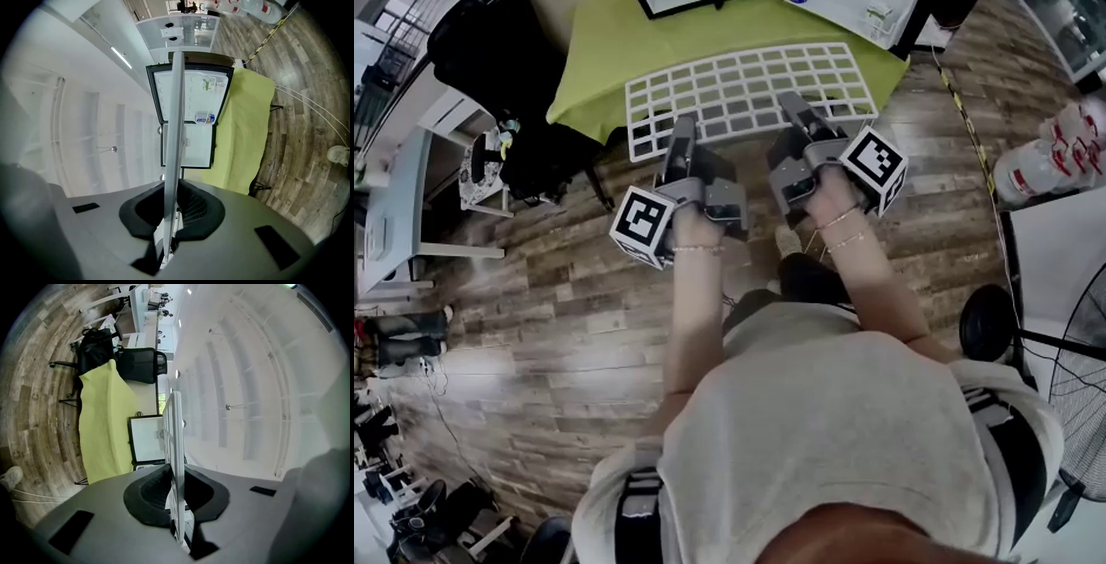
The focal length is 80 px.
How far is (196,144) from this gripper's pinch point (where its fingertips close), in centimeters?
83.8

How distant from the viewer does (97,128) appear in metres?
1.96

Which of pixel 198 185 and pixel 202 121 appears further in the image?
pixel 202 121

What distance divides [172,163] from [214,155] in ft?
2.42

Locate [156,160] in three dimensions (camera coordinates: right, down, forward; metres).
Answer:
(-0.843, 1.040, 3.800)

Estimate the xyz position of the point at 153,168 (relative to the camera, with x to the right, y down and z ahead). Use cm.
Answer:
(-101.3, 147.7, 377.4)

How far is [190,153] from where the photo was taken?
91.8 centimetres

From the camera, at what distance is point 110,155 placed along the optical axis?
2517 mm

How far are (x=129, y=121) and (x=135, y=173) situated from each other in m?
2.39

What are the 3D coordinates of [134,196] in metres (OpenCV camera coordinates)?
(-0.036, 0.052, 0.060)

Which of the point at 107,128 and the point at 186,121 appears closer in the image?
the point at 186,121

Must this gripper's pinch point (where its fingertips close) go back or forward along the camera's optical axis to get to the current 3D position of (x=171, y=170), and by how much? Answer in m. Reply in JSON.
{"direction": "back", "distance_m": 0.035}

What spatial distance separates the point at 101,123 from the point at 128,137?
3.981 ft

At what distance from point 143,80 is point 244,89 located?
8.729ft

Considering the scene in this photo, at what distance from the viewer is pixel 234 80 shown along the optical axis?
1.322 feet

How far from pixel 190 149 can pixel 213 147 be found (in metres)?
0.28

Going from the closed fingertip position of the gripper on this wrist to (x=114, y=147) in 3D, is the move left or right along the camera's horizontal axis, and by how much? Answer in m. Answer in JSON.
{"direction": "left", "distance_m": 1.879}

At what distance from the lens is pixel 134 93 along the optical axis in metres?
2.47

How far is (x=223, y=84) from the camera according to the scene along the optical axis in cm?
33.8

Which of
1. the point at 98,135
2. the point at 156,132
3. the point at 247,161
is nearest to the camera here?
the point at 247,161

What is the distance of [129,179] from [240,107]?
172.10 inches

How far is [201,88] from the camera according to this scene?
0.40 meters

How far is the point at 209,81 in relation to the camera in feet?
1.15

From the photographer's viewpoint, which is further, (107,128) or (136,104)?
(136,104)

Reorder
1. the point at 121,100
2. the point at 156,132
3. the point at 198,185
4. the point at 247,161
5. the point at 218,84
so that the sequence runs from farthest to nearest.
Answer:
the point at 156,132 → the point at 121,100 → the point at 247,161 → the point at 218,84 → the point at 198,185

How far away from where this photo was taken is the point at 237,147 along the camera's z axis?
1.495 feet

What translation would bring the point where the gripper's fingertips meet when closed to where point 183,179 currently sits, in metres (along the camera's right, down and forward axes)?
(0.019, 0.001, -0.008)
